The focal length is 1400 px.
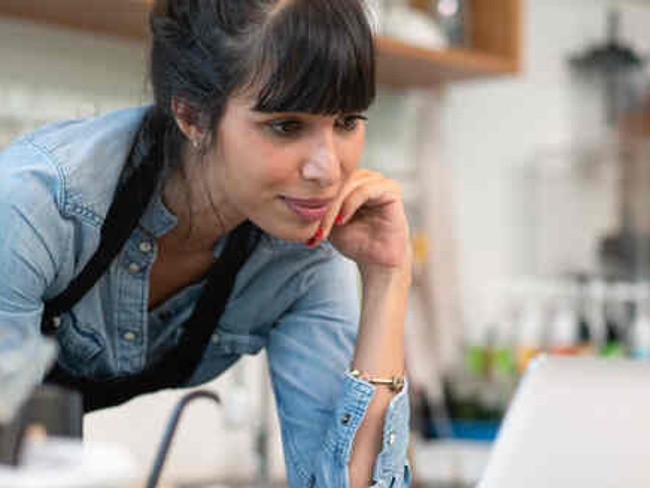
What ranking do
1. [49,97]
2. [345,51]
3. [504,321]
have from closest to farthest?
[345,51]
[49,97]
[504,321]

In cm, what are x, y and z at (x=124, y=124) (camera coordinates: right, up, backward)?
(-22, 13, -154)

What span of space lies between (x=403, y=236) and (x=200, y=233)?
232mm

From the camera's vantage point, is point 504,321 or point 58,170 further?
point 504,321

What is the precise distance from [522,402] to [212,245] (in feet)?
2.56

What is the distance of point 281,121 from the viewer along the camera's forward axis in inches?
55.9

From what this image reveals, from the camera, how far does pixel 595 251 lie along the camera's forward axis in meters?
3.60

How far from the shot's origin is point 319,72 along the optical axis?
54.3 inches

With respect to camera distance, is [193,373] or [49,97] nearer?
[193,373]

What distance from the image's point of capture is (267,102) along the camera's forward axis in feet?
4.58

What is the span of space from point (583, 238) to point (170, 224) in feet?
7.23

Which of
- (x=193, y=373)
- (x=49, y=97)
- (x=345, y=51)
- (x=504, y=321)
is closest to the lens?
(x=345, y=51)

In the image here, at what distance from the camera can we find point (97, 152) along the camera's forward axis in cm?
148

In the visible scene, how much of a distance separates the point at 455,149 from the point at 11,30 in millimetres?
1148

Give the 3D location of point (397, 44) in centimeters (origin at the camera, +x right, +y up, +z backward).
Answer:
(15, 41, -290)

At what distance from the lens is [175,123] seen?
5.07ft

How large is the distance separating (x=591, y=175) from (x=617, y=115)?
0.26m

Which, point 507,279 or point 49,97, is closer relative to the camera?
point 49,97

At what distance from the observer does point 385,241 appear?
1.61 metres

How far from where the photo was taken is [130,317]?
1.59 m

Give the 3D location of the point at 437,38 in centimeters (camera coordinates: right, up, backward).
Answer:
(25, 45, -306)

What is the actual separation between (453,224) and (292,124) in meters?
1.98

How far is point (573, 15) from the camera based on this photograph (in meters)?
3.73
